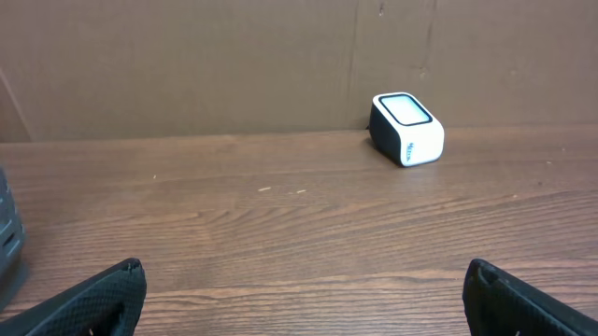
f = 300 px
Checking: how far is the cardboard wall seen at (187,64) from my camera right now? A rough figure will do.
57 centimeters

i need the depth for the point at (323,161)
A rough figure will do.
52 centimeters

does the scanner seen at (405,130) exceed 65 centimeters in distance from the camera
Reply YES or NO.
NO

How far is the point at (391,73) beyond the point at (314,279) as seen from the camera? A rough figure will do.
29 centimeters

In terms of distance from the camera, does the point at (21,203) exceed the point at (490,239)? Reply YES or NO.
YES

